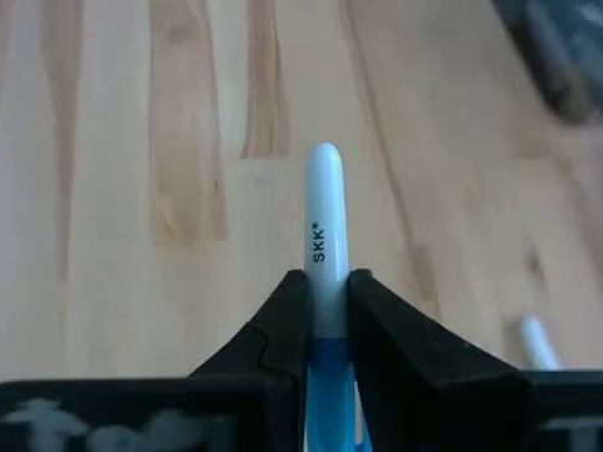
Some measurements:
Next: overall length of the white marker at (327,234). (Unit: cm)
5.0 centimeters

